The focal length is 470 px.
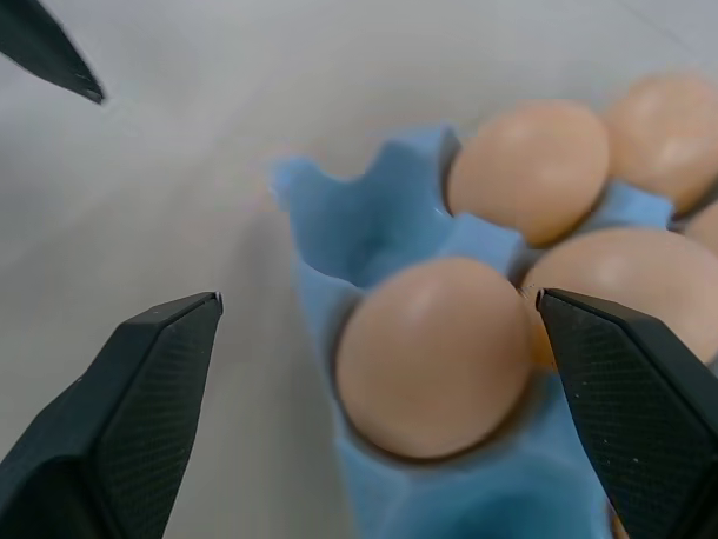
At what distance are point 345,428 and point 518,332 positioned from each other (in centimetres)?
4.2

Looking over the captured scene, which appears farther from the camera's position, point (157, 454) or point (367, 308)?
point (367, 308)

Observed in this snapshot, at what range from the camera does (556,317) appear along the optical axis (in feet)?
0.318

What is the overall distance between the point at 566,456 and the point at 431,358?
0.107ft

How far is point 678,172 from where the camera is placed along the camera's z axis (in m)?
0.129

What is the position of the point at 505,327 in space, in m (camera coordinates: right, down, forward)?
(0.030, 0.012, 0.095)

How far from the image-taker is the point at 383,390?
0.094 m

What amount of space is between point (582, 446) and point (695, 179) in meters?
0.088

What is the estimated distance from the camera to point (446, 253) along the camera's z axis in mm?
118

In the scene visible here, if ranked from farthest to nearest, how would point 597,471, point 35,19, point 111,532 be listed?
1. point 35,19
2. point 597,471
3. point 111,532

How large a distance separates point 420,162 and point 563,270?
5.3 cm

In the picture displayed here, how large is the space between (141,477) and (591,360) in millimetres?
74

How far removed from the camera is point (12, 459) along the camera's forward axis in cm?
5.4

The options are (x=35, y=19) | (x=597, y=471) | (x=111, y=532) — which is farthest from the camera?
(x=35, y=19)

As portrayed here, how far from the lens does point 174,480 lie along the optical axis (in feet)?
0.245

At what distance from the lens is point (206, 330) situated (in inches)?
3.70

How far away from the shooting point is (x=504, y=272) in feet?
0.373

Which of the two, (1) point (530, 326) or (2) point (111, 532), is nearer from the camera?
(2) point (111, 532)

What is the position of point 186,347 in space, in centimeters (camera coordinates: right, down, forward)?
(-3.0, 1.4, 8.1)

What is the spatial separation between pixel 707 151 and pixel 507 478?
0.357 feet

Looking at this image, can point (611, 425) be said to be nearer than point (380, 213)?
Yes

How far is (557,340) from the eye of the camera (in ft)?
0.316

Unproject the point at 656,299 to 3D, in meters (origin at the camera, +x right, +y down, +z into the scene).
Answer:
(0.060, 0.006, 0.093)
